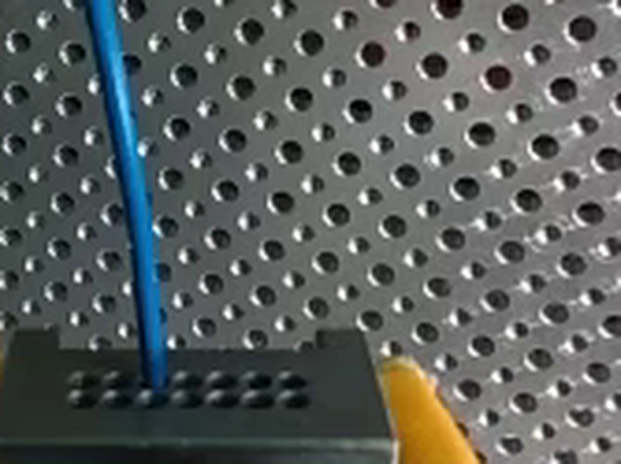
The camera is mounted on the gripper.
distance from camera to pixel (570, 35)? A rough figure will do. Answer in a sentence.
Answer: That's 36 cm.
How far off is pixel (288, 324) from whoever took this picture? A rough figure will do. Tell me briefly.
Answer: 43 cm from the camera.
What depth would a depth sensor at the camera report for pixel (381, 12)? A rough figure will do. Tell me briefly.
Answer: About 36 cm from the camera.
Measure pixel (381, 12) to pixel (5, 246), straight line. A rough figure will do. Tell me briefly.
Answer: About 17 cm apart.
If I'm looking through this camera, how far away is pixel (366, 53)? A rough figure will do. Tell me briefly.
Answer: Roughly 37 cm.
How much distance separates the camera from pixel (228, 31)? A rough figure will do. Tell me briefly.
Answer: Roughly 37 cm from the viewpoint.
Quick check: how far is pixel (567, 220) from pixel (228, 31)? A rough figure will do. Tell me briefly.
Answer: ~13 cm
